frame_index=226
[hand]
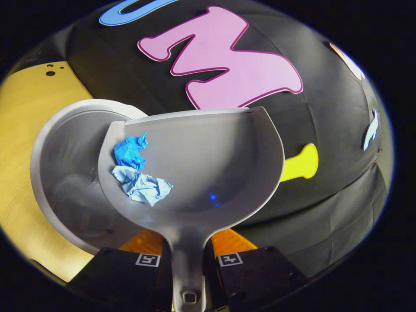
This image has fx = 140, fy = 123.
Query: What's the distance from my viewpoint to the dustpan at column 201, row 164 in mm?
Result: 163 millimeters
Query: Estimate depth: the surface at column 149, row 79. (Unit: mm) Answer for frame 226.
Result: 278 millimeters
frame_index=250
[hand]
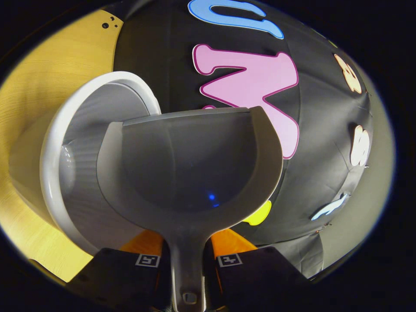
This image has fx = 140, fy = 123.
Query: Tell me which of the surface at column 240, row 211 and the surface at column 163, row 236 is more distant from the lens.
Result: the surface at column 240, row 211
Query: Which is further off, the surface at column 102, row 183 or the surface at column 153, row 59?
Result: the surface at column 153, row 59
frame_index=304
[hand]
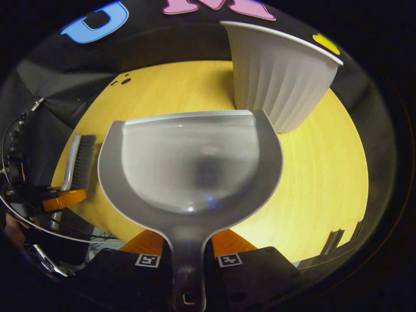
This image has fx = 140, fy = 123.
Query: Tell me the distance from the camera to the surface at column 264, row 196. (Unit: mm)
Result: 119 millimeters
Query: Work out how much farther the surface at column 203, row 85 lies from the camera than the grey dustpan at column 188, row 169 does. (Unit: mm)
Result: 242 millimeters
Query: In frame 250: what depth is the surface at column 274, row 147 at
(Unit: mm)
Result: 144 millimeters
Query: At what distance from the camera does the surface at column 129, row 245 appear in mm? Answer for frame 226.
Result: 71 millimeters
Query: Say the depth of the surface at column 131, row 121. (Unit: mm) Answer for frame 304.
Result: 168 millimeters
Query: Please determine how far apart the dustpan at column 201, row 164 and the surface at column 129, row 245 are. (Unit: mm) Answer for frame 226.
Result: 123 millimeters
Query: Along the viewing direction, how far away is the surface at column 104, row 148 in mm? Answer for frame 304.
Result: 131 millimeters
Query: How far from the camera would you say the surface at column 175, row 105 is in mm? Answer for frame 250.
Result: 344 millimeters
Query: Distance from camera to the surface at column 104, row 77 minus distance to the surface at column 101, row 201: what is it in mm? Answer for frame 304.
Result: 279 millimeters
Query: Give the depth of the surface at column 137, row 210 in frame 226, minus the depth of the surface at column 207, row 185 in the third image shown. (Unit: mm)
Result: -37 millimeters
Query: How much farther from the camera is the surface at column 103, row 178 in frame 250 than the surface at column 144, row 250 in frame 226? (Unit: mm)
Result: 45 millimeters
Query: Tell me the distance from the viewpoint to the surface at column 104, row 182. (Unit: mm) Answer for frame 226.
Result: 111 millimeters
